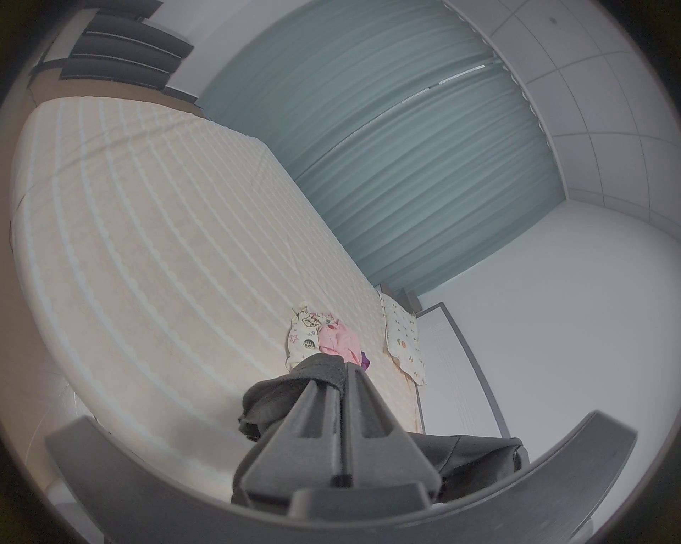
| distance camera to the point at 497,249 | 61.9 inches. |
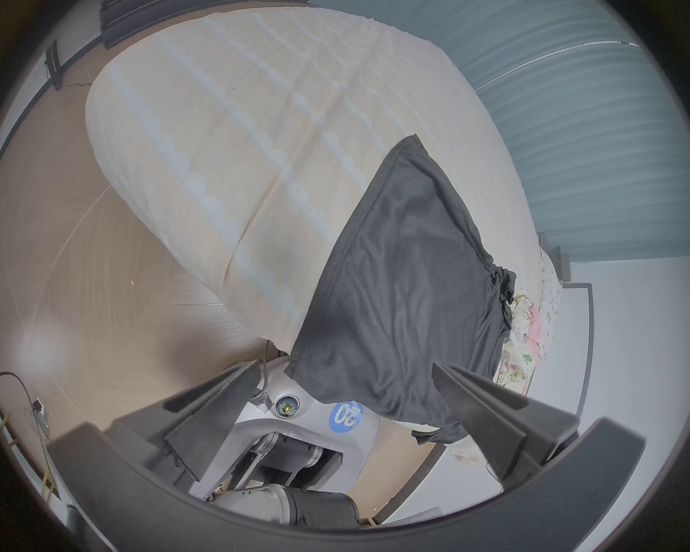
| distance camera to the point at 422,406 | 9.3 inches. |
